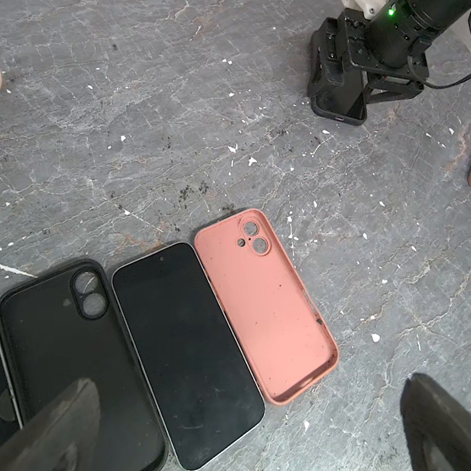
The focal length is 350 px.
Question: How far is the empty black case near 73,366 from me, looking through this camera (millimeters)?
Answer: About 246 mm

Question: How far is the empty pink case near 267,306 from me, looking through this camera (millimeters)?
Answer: About 305 mm

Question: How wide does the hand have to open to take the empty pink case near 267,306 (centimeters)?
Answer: About 7.5 cm

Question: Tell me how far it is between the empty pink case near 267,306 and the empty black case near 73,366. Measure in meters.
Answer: About 0.154 m

